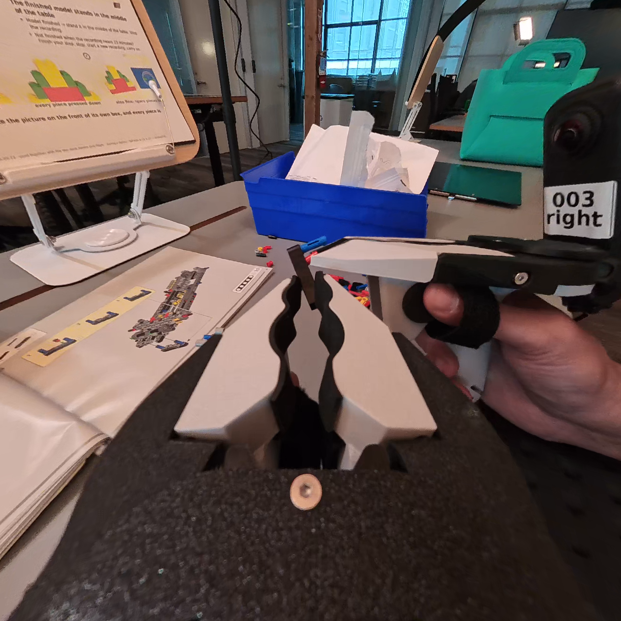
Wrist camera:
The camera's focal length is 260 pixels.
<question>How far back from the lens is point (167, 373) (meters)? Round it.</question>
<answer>Around 0.24 m</answer>
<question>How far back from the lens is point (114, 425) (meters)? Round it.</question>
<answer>Around 0.20 m</answer>
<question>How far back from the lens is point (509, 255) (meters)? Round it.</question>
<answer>Around 0.13 m</answer>
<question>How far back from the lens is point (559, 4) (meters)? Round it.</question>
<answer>Around 4.40 m</answer>
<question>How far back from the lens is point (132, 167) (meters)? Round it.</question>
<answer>Around 0.36 m</answer>
